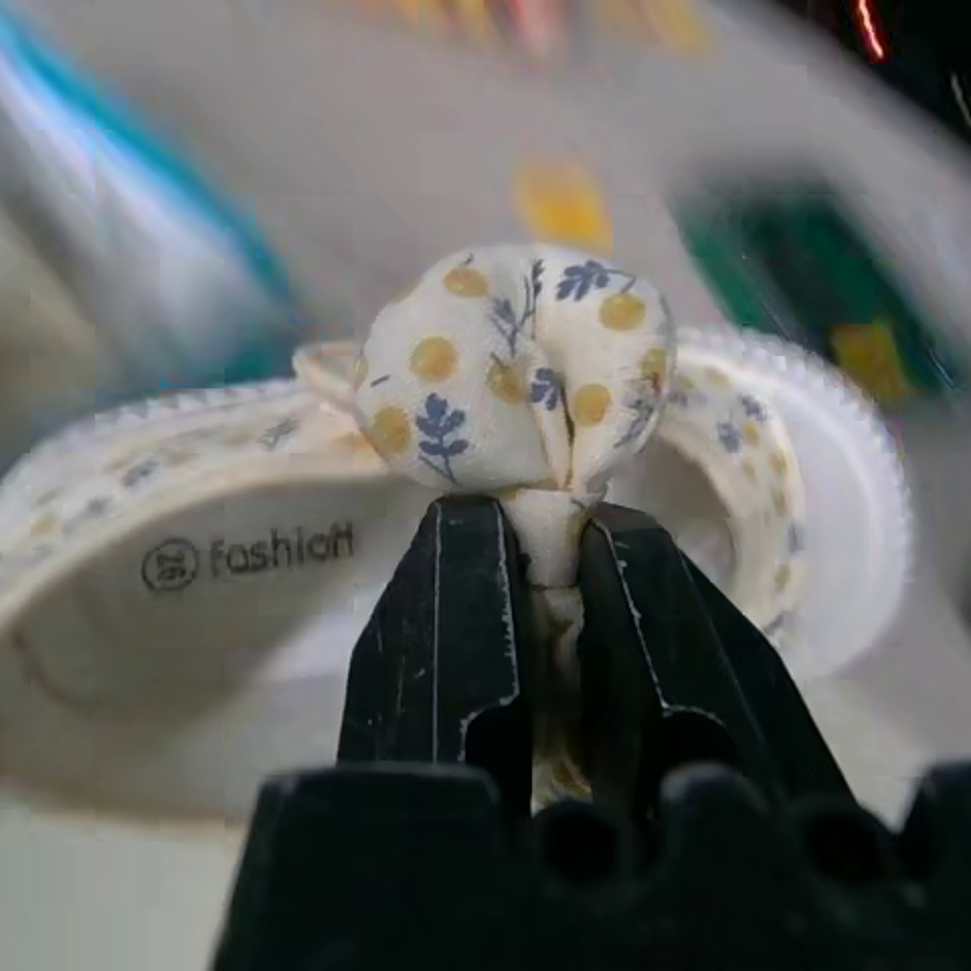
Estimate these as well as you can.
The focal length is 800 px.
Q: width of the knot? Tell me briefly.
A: Looks like 3.7 cm.
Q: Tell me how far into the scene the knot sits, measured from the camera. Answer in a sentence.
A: I'd estimate 9.3 cm.
